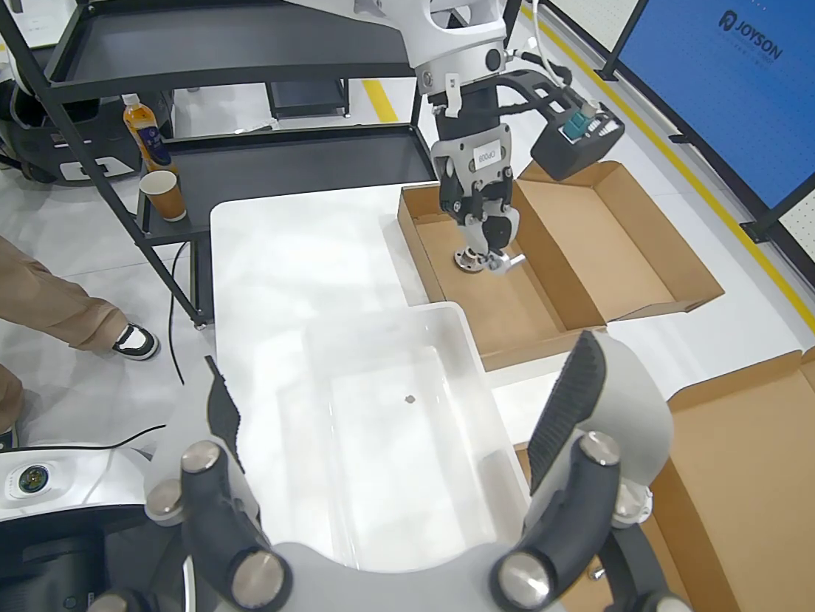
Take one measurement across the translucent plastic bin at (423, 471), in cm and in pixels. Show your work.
True size ≈ 21.3 cm
Opposite edges: (321, 452), (502, 422)
Apparent size = sqrt((502 - 321)^2 + (452 - 422)^2) = 183 px
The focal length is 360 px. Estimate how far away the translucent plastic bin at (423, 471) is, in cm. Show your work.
Distance = focal length * true size / apparent size = 360 * 21.3 / 183 = 41.9 cm
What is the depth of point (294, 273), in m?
0.530
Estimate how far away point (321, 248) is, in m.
0.559
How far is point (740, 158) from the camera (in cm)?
156.2
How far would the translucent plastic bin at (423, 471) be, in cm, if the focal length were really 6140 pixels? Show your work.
Distance = focal length * true size / apparent size = 6140 * 21.3 / 183 = 714.7 cm
